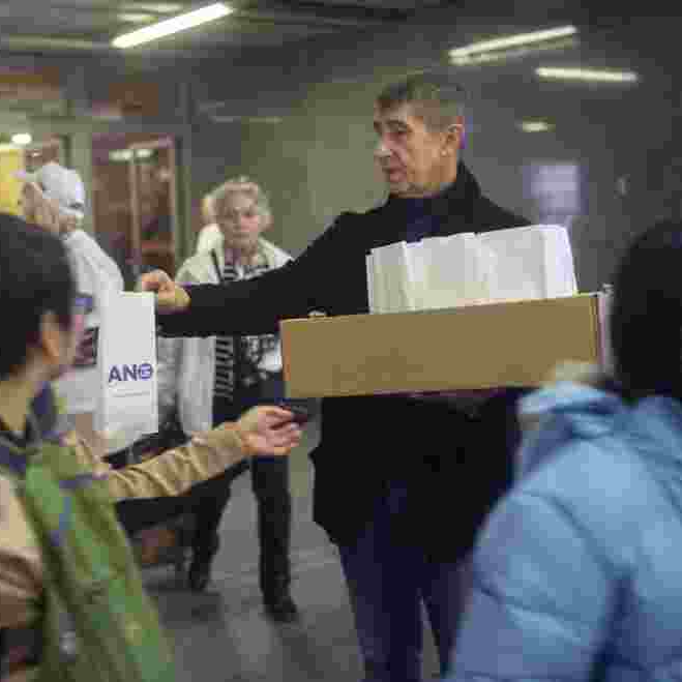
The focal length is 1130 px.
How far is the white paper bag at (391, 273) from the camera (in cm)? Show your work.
Endpoints: (387, 245), (393, 312)
Actual size ≈ 16.3 cm
Size in pixels = √((393 − 387)² + (312 − 245)²) = 67 px
Depth = focal length × actual size / size in pixels = 1130 × 16.3 / 67 = 274.9 cm
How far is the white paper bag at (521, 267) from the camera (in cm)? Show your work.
Endpoints: (482, 248), (571, 249)
Actual size ≈ 20.5 cm
Size in pixels = √((571 − 482)² + (249 − 248)²) = 89 px
Depth = focal length × actual size / size in pixels = 1130 × 20.5 / 89 = 260.3 cm
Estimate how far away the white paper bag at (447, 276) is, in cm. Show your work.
Endpoints: (414, 276), (484, 267)
Actual size ≈ 16.6 cm
Size in pixels = √((484 − 414)² + (276 − 267)²) = 71 px
Depth = focal length × actual size / size in pixels = 1130 × 16.6 / 71 = 264.2 cm
